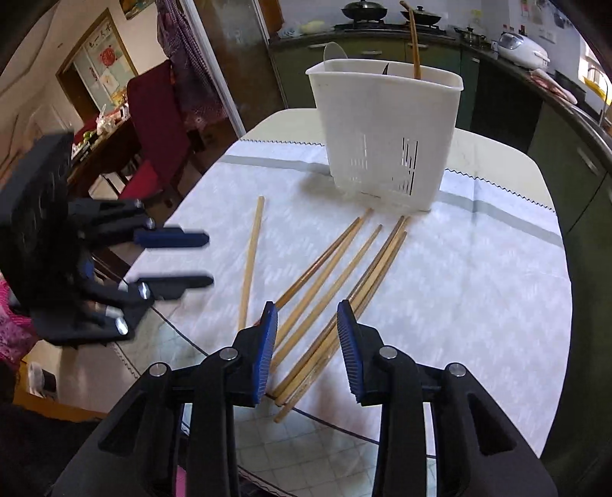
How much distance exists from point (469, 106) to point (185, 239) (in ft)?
5.589

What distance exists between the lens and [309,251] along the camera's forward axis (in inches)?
10.17

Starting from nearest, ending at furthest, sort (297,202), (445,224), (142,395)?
(142,395) < (445,224) < (297,202)

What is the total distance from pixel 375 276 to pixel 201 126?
54.41 inches

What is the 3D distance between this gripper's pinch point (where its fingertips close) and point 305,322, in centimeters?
9.2

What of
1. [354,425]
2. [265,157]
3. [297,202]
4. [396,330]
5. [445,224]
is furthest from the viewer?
[265,157]

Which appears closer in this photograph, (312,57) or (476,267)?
(476,267)

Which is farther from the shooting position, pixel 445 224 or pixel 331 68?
pixel 445 224

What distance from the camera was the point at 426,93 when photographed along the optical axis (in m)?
0.135

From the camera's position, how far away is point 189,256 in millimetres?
295

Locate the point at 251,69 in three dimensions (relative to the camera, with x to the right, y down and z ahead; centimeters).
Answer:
(-29.6, -104.0, 101.6)

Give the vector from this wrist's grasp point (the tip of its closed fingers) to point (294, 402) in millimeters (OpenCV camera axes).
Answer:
(-10, 95, 47)

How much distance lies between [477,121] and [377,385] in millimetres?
1602

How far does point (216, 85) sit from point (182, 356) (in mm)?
1035

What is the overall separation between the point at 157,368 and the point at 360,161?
255mm

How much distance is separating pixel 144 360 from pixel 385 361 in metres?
0.289

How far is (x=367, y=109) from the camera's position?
180 millimetres

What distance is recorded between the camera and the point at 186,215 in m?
0.343

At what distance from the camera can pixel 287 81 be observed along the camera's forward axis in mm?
1351

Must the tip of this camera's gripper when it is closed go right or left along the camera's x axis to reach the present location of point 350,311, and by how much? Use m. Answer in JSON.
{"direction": "right", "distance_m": 0.022}

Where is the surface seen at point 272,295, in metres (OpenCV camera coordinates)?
(-0.033, 0.044, 0.239)

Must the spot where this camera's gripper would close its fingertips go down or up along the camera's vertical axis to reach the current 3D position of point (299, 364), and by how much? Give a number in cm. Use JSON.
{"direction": "down", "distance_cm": 6.4}

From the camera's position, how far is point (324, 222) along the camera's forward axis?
0.275 meters

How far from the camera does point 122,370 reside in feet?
0.715

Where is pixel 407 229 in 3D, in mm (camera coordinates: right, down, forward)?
(116, -26, 246)

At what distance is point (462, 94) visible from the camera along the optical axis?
1052 mm

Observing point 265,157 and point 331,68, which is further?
point 265,157
